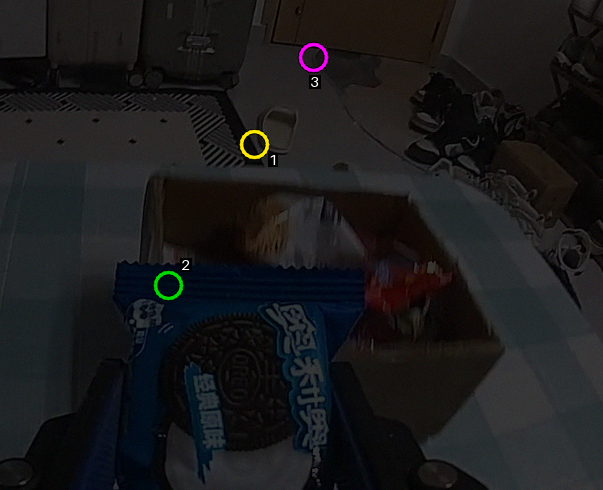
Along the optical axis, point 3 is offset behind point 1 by 0.76 m.
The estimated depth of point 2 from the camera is 0.11 m.
